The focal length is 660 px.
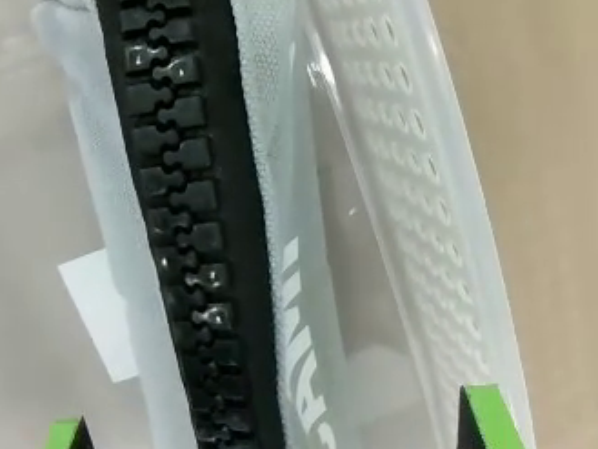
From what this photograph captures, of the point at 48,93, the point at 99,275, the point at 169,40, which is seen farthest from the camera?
the point at 99,275

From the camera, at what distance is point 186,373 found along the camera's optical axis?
0.430 feet

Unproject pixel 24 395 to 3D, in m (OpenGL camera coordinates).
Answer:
(-0.104, -0.066, -0.230)

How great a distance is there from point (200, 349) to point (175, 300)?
0.01m

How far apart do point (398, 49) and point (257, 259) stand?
6.2 cm

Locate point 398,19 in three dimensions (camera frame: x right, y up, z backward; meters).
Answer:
(0.023, 0.046, -0.144)

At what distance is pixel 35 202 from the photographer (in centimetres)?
21.1

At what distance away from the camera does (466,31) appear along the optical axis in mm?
221

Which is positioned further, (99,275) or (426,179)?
(99,275)

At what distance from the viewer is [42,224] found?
21.3cm

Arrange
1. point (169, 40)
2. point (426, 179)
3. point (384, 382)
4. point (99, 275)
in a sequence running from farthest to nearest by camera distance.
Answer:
point (384, 382) → point (99, 275) → point (426, 179) → point (169, 40)

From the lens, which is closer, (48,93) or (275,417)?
(275,417)

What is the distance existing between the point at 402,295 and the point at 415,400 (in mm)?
49

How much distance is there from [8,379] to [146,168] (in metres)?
0.15

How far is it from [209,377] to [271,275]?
2.4 centimetres

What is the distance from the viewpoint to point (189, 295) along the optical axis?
5.00 inches

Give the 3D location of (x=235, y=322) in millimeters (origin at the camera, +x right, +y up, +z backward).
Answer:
(-12, -19, -128)

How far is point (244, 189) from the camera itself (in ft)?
0.41

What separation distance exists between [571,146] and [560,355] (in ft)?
0.29

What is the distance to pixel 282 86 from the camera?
13.6 centimetres

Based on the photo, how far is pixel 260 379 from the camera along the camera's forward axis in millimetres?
132

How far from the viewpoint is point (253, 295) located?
0.420 feet

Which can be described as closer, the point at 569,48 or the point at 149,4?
the point at 149,4
